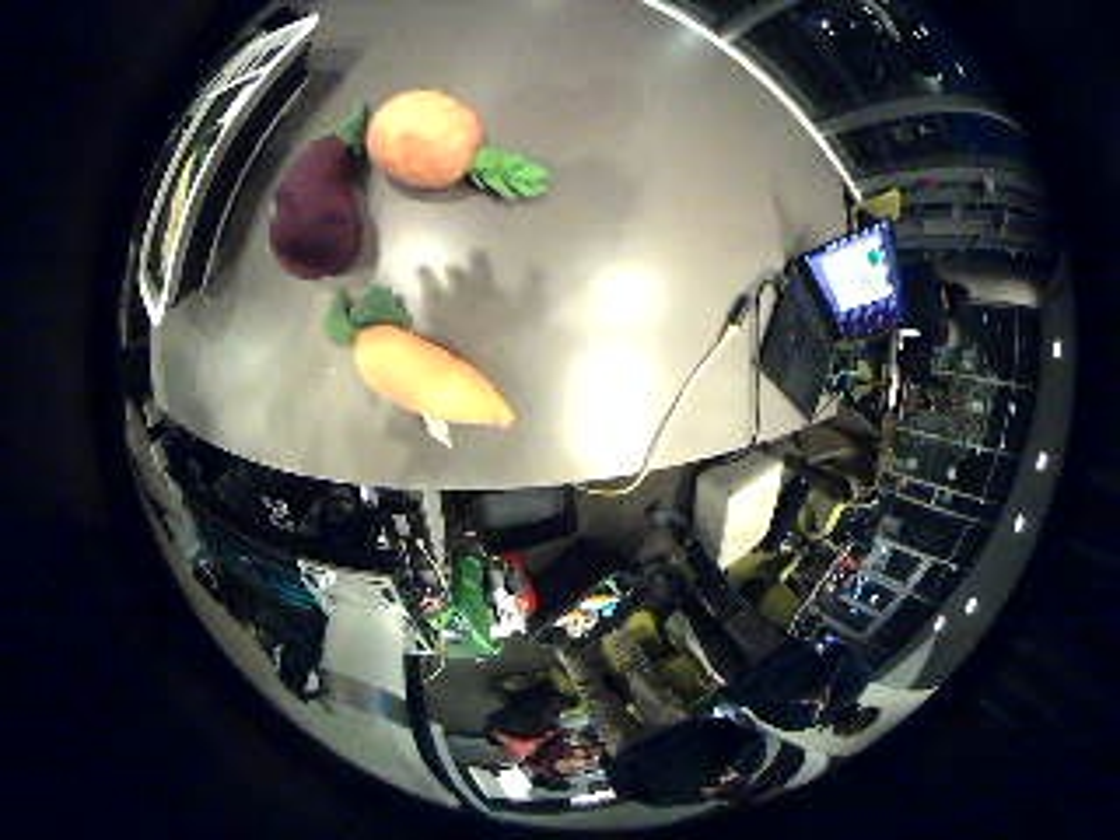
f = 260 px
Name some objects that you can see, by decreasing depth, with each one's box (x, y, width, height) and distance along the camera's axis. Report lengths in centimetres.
yellow chair: [724, 550, 50, 38], 172.1 cm
white box: [693, 452, 91, 115], 107.1 cm
orange carrot: [354, 326, 160, 101], 17.5 cm

